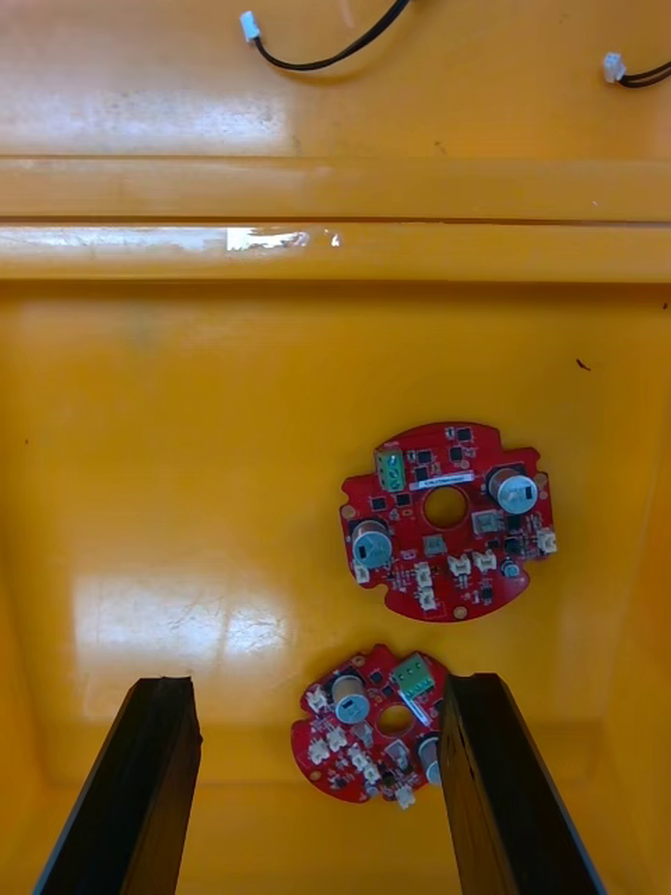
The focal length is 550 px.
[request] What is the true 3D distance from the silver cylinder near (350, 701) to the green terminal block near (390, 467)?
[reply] approx. 4.5 in
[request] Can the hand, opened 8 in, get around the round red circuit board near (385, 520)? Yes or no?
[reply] yes
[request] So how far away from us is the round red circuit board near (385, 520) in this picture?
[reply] approx. 9.4 in
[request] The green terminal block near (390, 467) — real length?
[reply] approx. 0.7 in
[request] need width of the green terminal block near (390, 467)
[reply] approx. 0.4 in
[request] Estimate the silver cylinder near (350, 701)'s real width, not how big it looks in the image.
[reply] approx. 0.6 in
